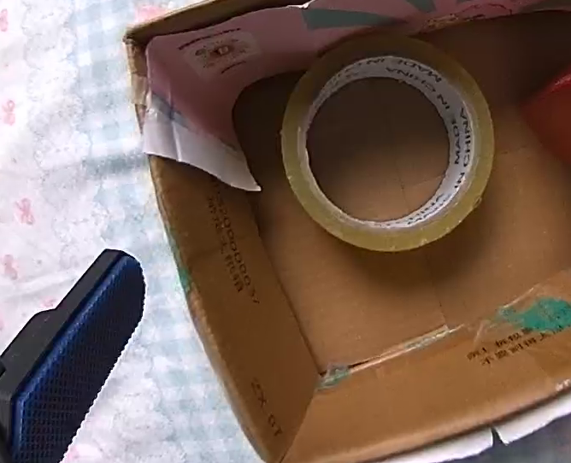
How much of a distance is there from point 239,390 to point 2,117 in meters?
0.26

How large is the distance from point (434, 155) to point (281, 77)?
0.310 ft

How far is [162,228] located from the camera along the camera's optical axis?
0.31 metres

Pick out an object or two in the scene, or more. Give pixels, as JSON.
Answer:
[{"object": "open cardboard box", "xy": [394, 397]}]

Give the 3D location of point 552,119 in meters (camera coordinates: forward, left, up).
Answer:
(0.235, -0.135, 0.053)

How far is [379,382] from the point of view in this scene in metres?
0.25

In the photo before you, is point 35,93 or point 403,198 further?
point 35,93

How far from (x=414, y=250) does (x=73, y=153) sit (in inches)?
8.67

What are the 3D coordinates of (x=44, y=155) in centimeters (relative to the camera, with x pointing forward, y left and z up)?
(32.4, 16.4, 4.3)

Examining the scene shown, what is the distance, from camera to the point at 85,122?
31.8cm

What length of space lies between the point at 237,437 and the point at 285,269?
115 millimetres

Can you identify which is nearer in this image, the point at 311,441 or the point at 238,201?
the point at 311,441

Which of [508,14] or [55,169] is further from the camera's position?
[55,169]

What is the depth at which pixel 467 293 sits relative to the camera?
0.931ft

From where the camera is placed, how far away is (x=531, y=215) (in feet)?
0.90

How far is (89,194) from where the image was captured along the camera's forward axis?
1.044 ft

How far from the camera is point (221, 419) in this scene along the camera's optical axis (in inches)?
12.30

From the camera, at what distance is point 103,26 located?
31.5 centimetres
